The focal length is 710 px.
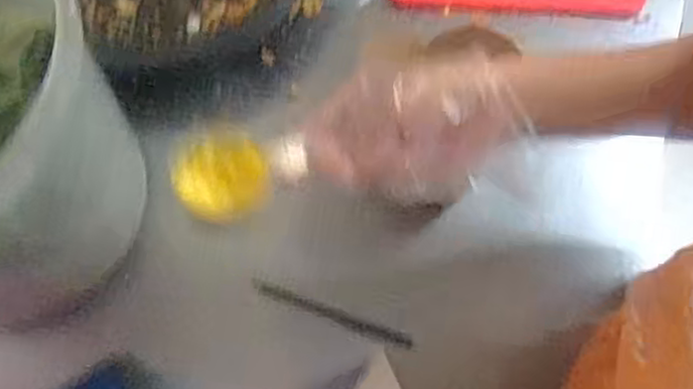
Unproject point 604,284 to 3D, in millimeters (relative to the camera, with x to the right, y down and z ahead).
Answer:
(218, 76, 606)

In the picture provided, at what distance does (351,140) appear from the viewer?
434 millimetres

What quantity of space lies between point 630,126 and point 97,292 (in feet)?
1.396

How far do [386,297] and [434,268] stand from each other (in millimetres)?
51

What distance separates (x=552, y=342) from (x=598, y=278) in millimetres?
69

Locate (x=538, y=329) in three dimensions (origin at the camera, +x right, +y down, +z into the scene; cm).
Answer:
(16.2, 11.4, 60.2)

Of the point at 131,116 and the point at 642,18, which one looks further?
the point at 642,18

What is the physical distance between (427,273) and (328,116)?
23.3 centimetres

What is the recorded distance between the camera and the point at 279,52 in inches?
26.93

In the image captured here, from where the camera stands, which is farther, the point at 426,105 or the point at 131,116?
the point at 131,116

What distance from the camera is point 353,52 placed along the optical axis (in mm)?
701

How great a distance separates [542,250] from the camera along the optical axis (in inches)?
24.92

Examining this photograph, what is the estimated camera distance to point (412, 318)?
0.608m

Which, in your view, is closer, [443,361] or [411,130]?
[411,130]

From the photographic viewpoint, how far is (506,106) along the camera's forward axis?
1.374 ft

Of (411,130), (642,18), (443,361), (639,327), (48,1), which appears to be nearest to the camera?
(639,327)

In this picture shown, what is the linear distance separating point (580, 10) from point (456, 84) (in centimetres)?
33.9

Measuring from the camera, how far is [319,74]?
69.1 centimetres

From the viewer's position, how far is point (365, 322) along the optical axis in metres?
0.608

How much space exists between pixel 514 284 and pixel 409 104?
267 millimetres

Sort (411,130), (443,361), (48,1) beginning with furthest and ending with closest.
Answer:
(443,361) → (48,1) → (411,130)

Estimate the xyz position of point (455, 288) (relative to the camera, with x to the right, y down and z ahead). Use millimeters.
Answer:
(95, 82, 623)

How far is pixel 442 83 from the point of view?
0.417 metres
